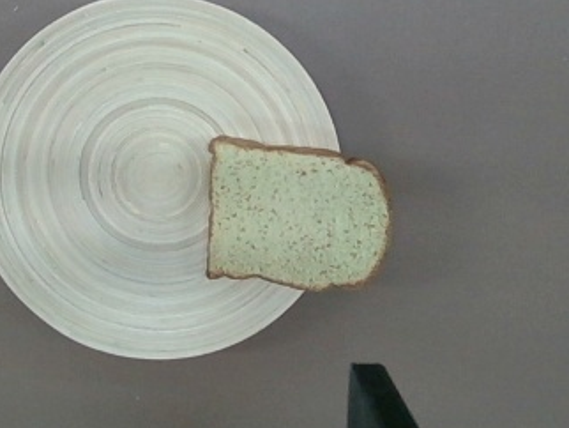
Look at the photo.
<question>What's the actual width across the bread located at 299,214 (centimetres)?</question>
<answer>Something like 13.9 cm.</answer>
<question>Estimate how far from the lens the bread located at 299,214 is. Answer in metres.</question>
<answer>It's 0.527 m away.</answer>
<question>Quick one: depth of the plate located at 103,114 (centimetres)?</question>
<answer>The depth is 56.5 cm.</answer>
